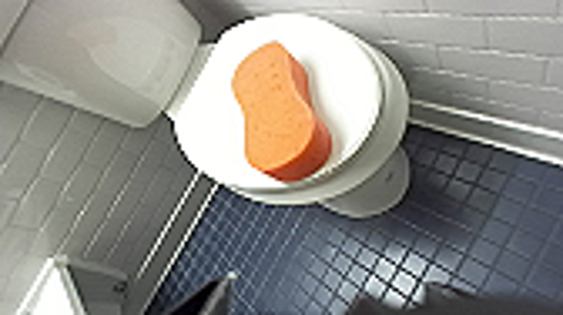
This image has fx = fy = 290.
Query: Which half of a non-mirrored copy of this photo contains the tank, right or left?
Result: Left
Query: Excluding the object nearer the left edge of the view, which one remains, the lid or the tank?
Result: The lid
Query: Someone ordered these by distance from the lens, farthest first: the orange sponge, then the tank. Is that correct or wrong?
Result: Wrong
